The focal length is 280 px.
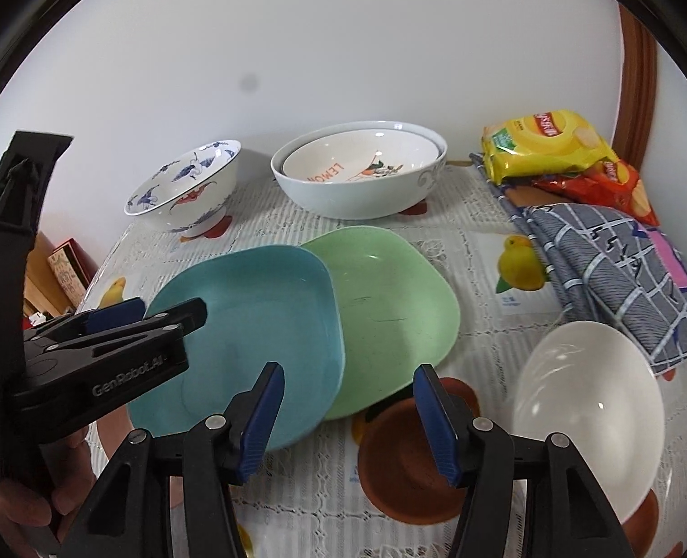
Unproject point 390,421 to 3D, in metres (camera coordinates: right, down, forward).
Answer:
(0.025, 0.076, 0.133)

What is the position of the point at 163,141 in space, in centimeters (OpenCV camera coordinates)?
(-30.8, -24.3, 36.4)

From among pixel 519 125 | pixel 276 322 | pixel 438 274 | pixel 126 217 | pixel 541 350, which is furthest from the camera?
pixel 126 217

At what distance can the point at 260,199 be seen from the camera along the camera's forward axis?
1.222 feet

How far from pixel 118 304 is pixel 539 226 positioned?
36.2 cm

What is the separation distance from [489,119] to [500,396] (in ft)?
1.320

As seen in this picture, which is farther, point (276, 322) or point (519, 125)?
point (519, 125)

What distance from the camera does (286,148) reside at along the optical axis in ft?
1.058

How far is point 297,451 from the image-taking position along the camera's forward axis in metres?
0.152

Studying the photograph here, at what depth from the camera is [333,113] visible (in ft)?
1.177

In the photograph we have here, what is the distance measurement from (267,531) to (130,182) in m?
0.590

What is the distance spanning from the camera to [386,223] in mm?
288

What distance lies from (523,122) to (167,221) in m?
0.466

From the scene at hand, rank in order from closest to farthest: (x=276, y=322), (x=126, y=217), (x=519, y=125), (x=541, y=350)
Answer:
(x=541, y=350), (x=276, y=322), (x=519, y=125), (x=126, y=217)

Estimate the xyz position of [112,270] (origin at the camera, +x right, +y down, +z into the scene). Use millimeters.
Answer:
(-367, -21, 331)

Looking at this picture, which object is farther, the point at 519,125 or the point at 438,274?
the point at 519,125

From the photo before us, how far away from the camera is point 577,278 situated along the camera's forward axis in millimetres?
173

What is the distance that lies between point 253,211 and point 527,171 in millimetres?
354

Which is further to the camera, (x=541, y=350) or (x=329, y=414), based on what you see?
(x=329, y=414)

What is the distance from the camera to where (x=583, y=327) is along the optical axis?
0.376 ft

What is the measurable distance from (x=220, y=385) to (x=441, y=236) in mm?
226

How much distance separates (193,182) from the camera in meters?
0.383

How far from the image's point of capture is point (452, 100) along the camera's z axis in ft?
1.089
